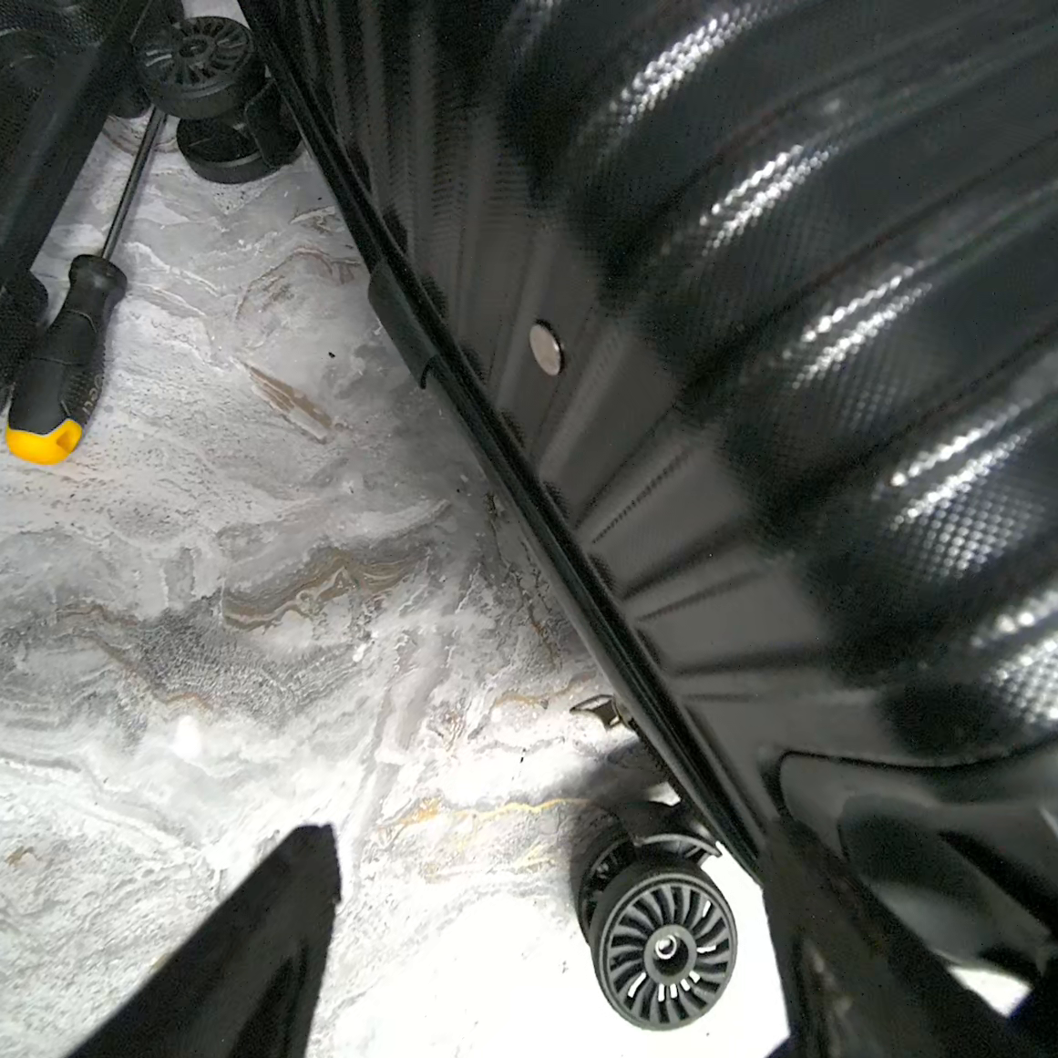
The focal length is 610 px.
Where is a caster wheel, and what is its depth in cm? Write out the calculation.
Location: (662, 936)
Edges: (608, 883), (714, 1003)
Apparent span = √((714 - 608)² + (1003 - 883)²) = 160 px
Physical span ≈ 5.8 cm
Depth = focal length · physical span / apparent span = 610 · 5.8 / 160 = 22.1 cm
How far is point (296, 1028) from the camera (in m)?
0.08
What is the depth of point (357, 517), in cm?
27.3
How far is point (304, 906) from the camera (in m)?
0.08
